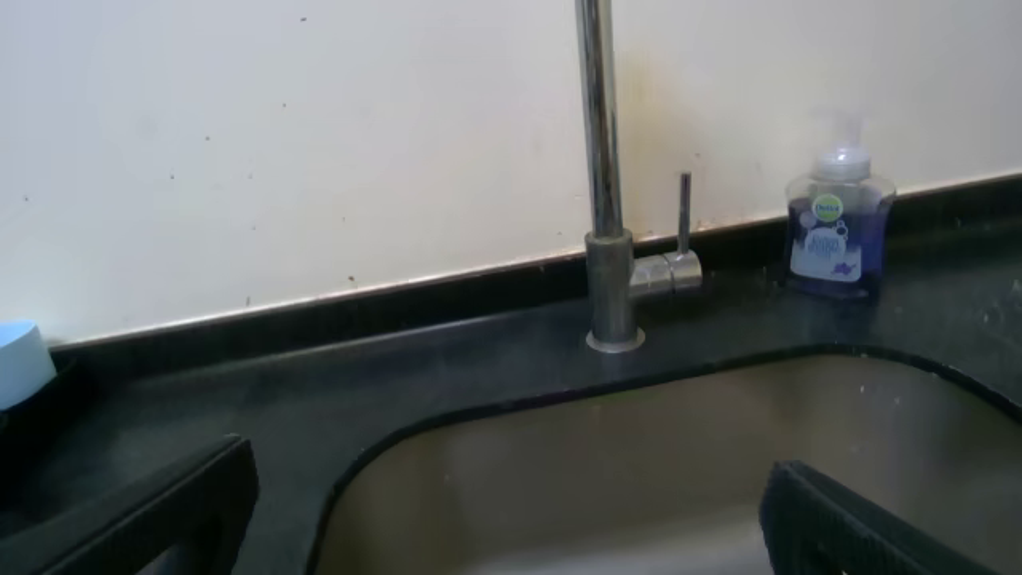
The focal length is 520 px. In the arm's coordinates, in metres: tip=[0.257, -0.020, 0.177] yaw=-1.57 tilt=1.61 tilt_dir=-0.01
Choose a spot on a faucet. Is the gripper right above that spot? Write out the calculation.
Faucet: at (599, 192)
Spot straight below the gripper: below the image
Gap right in the image ≈ 0.058 m
Gap up in the image ≈ 0.329 m
Image right, in the arm's axes = (cos(yaw), sin(yaw)) = (cos(-1.57), sin(-1.57)) = (0.001, -1.000)
Image up, in the arm's axes = (-sin(yaw), cos(yaw)) = (1.000, 0.001)
Move = gap right × image right + gap up × image up = 0.058 × (0.001, -1.000) + 0.329 × (1.000, 0.001) = (0.329, -0.058) m
Goal = tip + move = (0.257, -0.020) + (0.329, -0.058) = (0.586, -0.078) m
Length of the move = √(0.329² + (-0.058)²) = 0.334 m
Lined up (within 0.02 m)? 0.334 ≥ 0.02, so no
